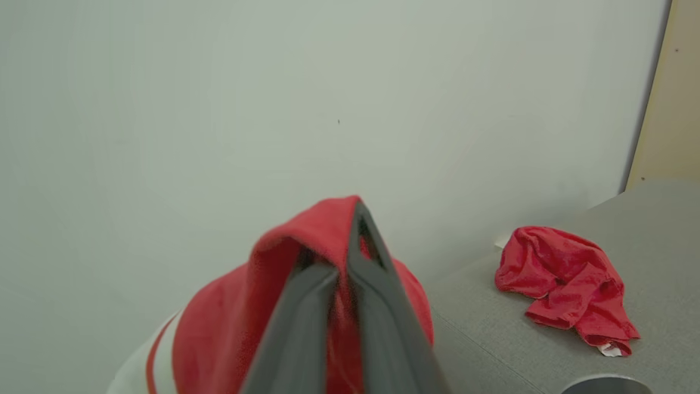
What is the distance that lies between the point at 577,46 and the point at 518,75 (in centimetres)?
28.3

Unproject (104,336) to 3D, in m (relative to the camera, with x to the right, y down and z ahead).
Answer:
(-0.387, 0.220, 0.564)

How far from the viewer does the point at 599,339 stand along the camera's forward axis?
494mm

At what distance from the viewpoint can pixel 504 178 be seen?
1066mm

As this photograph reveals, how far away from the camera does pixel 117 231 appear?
1.740 ft

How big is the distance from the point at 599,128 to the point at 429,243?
83.5 cm

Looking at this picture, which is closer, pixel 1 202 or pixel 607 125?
pixel 1 202

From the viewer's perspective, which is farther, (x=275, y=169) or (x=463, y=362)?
(x=275, y=169)

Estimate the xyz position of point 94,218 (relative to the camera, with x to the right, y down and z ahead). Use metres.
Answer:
(-0.365, 0.032, 0.508)

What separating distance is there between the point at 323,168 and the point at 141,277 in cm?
35.9

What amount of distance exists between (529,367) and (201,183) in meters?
0.543

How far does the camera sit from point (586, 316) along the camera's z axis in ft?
1.706

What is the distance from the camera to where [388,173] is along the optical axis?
0.806 m

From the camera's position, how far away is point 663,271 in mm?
636

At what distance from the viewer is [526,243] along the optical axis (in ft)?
1.985

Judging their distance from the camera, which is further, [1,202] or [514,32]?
[514,32]

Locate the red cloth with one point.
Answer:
(227, 335)

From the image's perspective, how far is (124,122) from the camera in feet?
1.616
